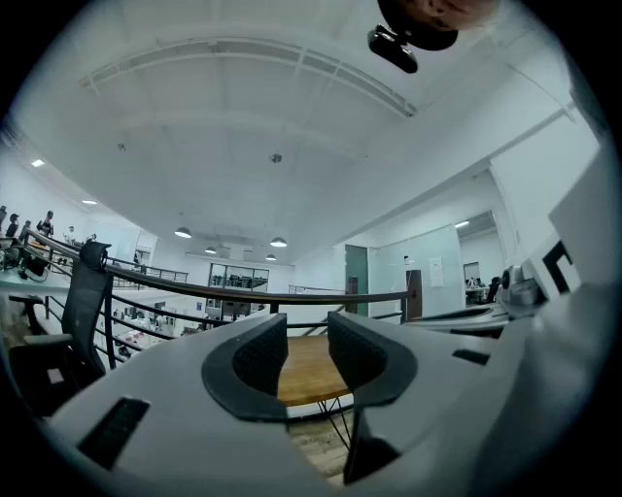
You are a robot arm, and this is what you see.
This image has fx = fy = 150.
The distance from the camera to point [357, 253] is 449.9 cm.
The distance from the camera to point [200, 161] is 245.1 cm.
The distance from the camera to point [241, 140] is 215.8 cm.
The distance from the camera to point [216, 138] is 203.0 cm.
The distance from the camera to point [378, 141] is 215.9 cm.
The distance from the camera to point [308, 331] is 234.7 cm.
